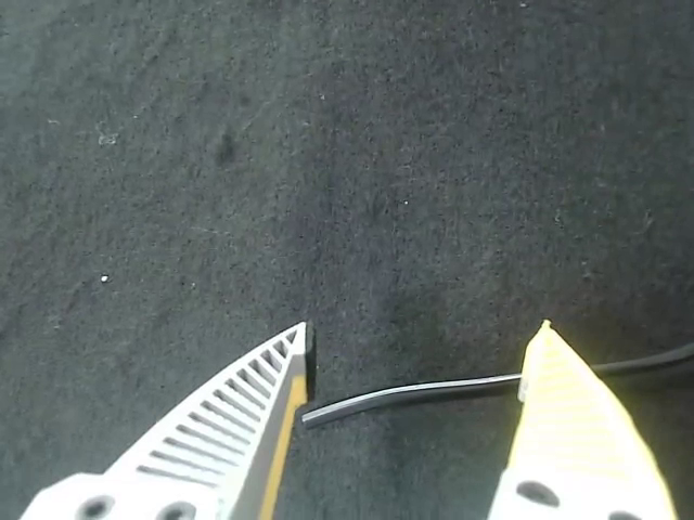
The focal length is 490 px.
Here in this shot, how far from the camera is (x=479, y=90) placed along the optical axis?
0.160 meters

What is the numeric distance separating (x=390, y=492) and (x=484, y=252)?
75mm

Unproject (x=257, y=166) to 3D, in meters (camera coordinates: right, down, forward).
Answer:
(-0.027, -0.030, 0.173)

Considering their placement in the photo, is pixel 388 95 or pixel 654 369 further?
pixel 388 95

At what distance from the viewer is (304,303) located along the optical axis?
159mm

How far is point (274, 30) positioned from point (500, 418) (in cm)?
15.1

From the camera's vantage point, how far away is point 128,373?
0.170m

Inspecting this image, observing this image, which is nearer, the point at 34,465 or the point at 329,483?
the point at 329,483

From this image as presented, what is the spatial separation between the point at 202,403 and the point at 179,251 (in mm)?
91

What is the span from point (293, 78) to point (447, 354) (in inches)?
4.27

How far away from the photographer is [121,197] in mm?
183

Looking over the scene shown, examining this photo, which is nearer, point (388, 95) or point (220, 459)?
point (220, 459)

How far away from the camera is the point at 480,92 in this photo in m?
0.160

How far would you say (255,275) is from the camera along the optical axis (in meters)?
0.165

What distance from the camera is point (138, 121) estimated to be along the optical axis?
0.188m

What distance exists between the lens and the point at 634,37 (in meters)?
0.152

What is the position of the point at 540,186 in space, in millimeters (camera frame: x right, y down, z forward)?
(62, -20, 150)
